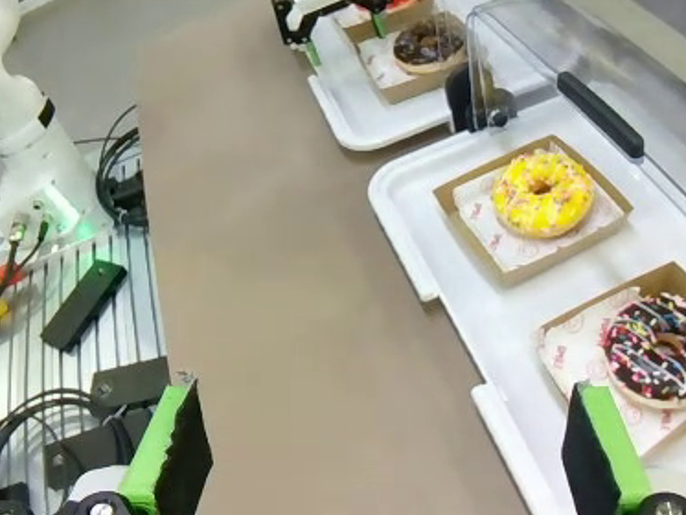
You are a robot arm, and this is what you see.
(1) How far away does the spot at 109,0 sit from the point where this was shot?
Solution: 343.9 centimeters
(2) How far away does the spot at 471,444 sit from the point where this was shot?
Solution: 48.8 centimeters
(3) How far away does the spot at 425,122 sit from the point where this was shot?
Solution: 70.9 centimeters
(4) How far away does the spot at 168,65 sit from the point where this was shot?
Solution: 101.0 centimeters
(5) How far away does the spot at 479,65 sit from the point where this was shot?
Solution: 61.6 centimeters
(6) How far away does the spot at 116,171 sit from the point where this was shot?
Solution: 106.3 centimeters
